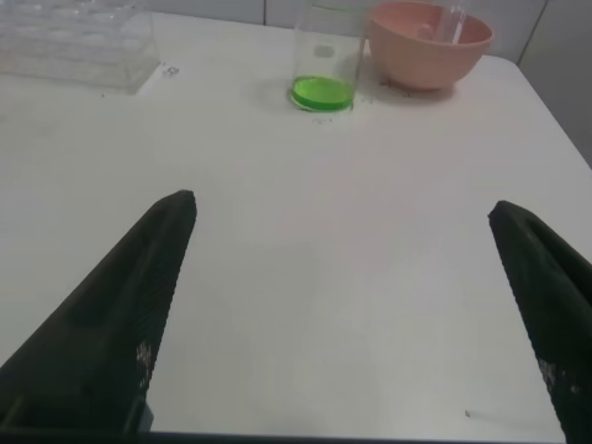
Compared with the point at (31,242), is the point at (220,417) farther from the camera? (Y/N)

N

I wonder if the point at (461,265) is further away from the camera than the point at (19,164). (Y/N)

N

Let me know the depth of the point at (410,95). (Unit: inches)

approx. 19.1 inches

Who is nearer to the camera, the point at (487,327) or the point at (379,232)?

the point at (487,327)

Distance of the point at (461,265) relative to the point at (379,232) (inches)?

approx. 2.6 inches

